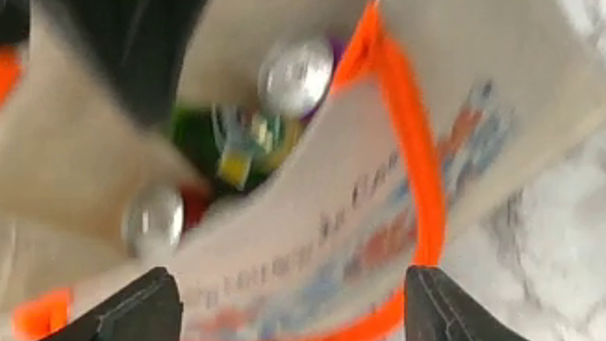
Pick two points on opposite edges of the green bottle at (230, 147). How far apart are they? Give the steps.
Real size ≈ 5.4 cm
Endpoints: (220, 190), (240, 109)
Size in the image = √((240 - 220)² + (190 - 109)²) = 83 px
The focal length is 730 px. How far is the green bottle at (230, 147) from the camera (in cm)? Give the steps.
Depth = focal length · real size / size in the image = 730 · 5.4 / 83 = 47.5 cm
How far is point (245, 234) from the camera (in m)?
0.30
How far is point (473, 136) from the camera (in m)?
0.39
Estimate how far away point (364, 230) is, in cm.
37.7
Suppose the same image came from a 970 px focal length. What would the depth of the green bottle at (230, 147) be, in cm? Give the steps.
Depth = focal length · real size / size in the image = 970 · 5.4 / 83 = 63.1 cm
